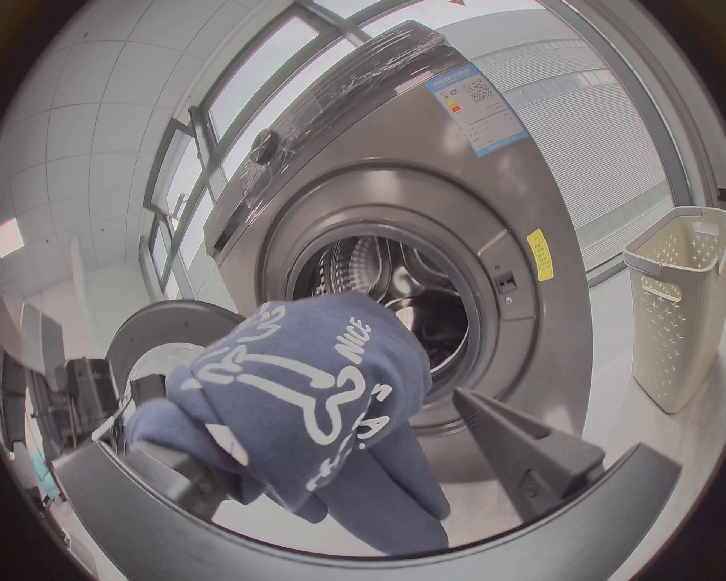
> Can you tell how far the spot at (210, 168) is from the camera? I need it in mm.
1238 mm
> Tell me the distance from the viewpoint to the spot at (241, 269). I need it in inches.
14.5 in
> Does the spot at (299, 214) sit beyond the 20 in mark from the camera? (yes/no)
no
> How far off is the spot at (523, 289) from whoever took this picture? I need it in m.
0.189 m
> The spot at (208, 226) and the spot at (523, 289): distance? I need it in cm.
57.8 cm
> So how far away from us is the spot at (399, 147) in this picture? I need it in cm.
19.5 cm
